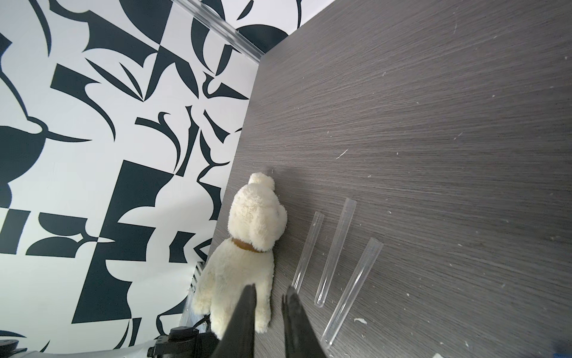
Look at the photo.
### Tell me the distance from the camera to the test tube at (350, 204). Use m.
The test tube at (350, 204) sits about 0.295 m away.

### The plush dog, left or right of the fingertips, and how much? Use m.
Maybe 0.060 m to the left.

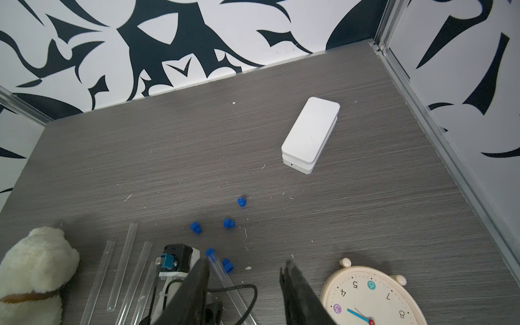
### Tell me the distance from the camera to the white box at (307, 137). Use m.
The white box sits about 0.357 m away.

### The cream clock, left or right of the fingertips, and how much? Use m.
Maybe 0.157 m to the right.

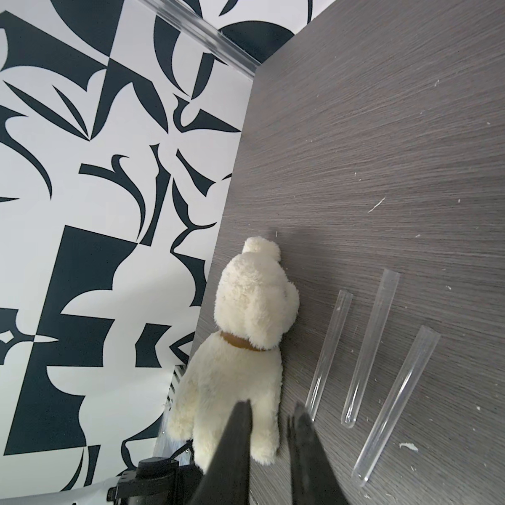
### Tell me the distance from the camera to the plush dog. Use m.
The plush dog sits about 0.324 m away.

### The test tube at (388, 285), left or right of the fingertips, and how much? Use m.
Maybe 0.107 m to the right.

